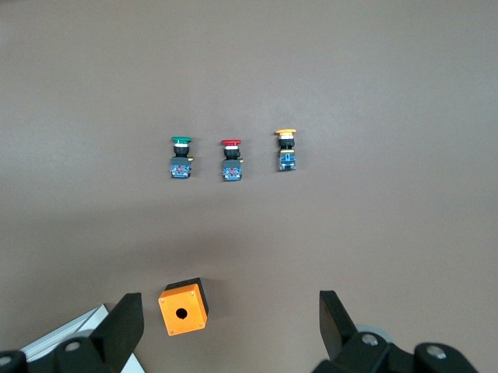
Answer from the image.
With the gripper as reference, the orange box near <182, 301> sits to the left.
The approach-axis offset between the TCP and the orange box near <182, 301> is 14.8 inches.
